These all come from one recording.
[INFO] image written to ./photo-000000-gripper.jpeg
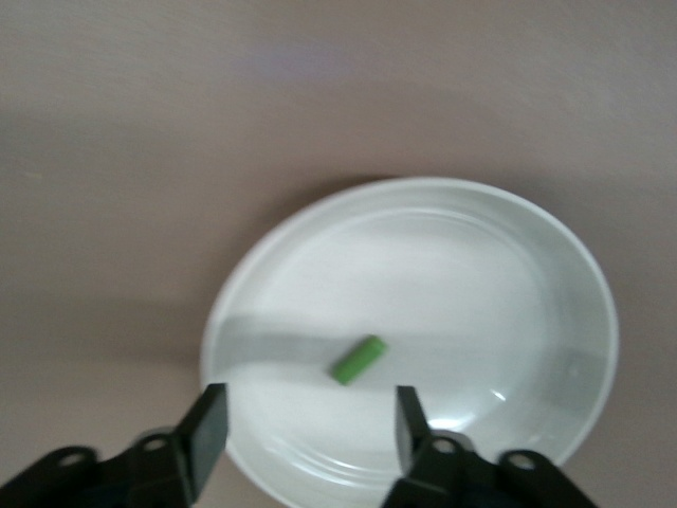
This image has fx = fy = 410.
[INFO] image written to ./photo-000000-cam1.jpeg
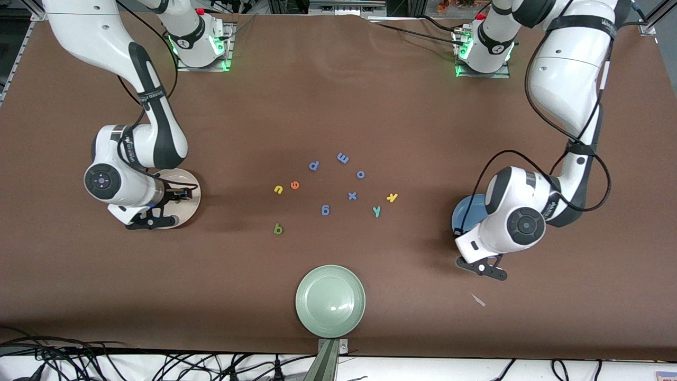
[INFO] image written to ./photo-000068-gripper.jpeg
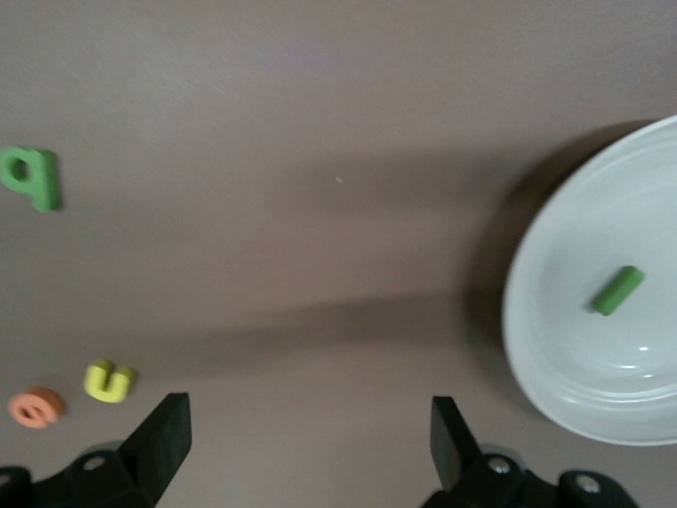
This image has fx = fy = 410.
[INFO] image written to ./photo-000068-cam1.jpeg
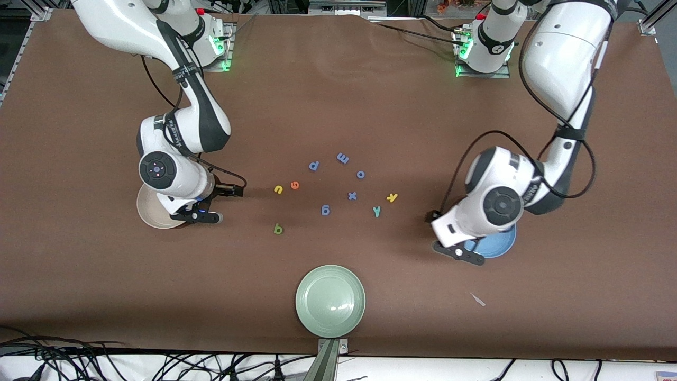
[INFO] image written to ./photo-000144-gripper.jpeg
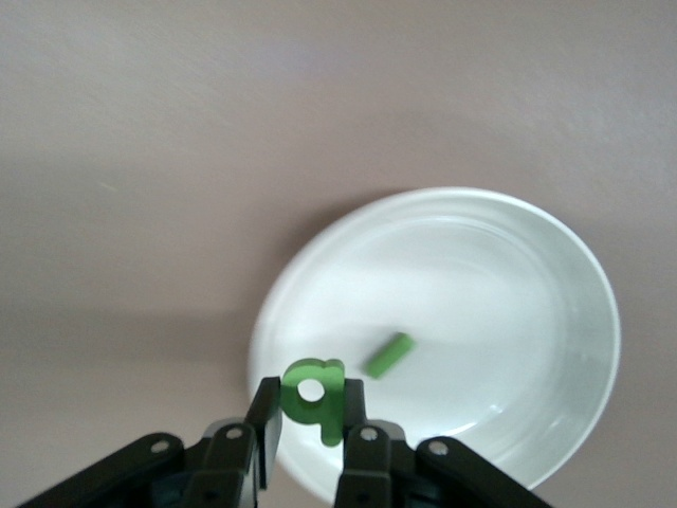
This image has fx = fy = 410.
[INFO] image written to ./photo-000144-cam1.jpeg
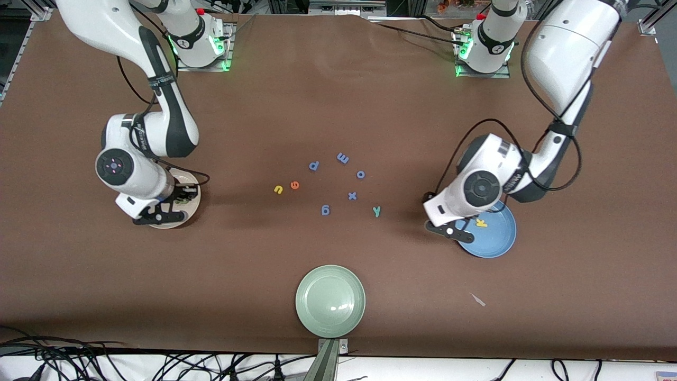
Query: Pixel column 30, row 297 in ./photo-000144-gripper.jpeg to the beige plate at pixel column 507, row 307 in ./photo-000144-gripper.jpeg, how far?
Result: 25.8 centimeters
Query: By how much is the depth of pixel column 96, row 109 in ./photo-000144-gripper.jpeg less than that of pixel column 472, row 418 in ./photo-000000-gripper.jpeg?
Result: 3.4 centimeters
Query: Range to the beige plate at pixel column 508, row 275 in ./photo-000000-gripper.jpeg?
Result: 19.9 centimeters
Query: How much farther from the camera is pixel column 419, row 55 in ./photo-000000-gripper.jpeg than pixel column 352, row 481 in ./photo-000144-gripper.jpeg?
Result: 8.2 centimeters
